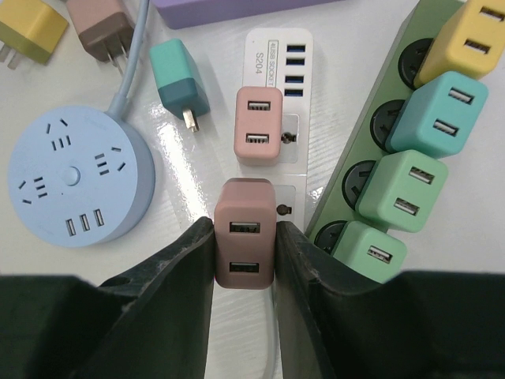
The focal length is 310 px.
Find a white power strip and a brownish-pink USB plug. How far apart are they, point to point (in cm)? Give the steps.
White power strip: at (278, 47), depth ≈ 21.4 cm
Brownish-pink USB plug: at (245, 232), depth ≈ 12.8 cm
Difference across the image ≈ 11.7 cm
Depth difference = 21.4 - 12.8 = 8.6 cm
Straight-line distance = √(difference across the image² + depth difference²) = √(11.7² + 8.6²) = 14.5 cm
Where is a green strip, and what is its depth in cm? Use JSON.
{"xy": [398, 59], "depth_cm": 20.5}
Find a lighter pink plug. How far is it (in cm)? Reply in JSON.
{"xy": [259, 125], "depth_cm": 16.8}
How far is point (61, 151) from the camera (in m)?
0.232
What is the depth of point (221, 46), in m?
0.249
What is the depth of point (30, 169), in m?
0.235
